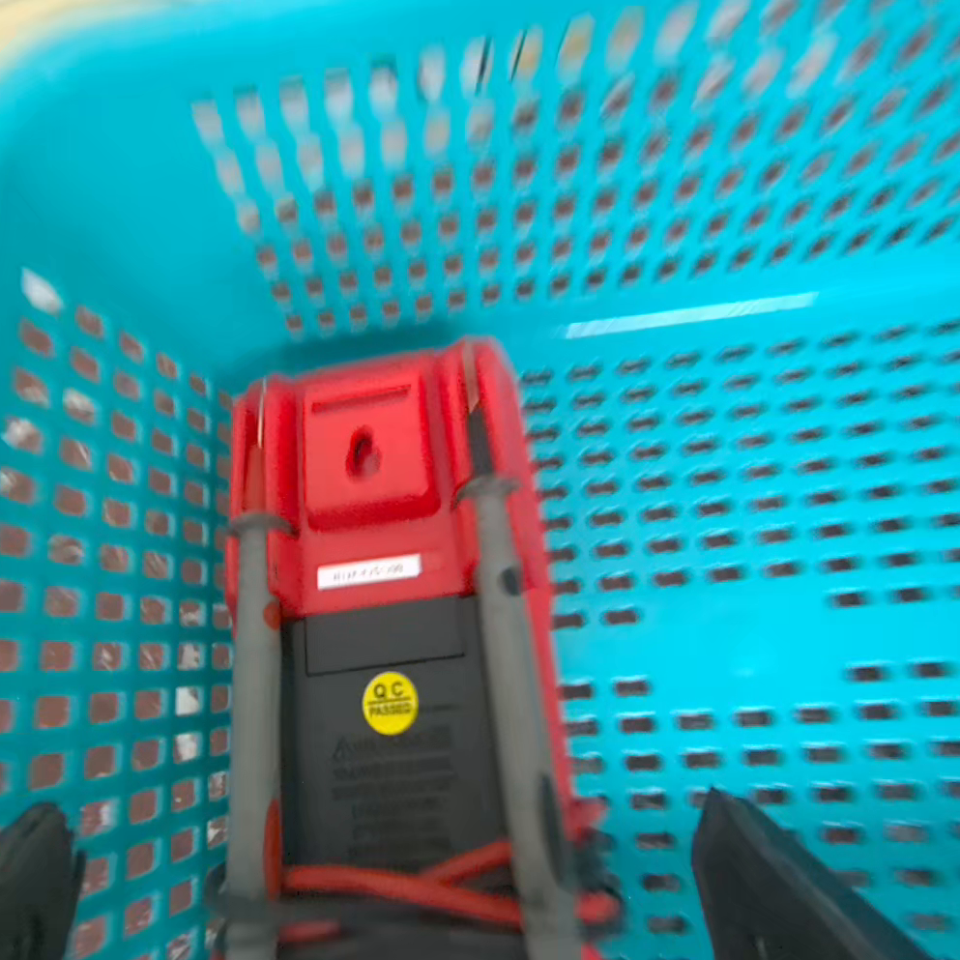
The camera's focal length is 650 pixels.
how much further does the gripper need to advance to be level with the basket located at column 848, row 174 122 mm
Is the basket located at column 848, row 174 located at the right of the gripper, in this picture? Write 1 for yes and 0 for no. 1
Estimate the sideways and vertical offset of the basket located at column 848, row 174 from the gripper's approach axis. 122 mm to the right and 73 mm up
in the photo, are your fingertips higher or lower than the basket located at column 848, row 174 lower
